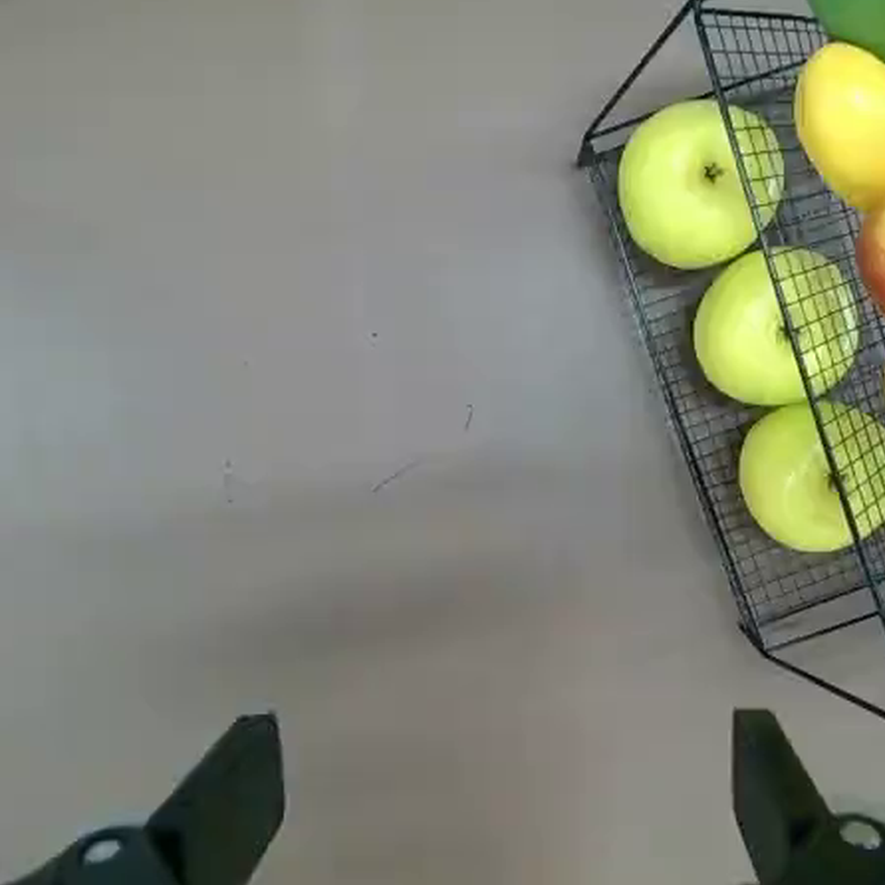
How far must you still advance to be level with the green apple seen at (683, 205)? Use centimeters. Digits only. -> 36.3
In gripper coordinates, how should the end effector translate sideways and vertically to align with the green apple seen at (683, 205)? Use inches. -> right: 3.5, up: 6.7
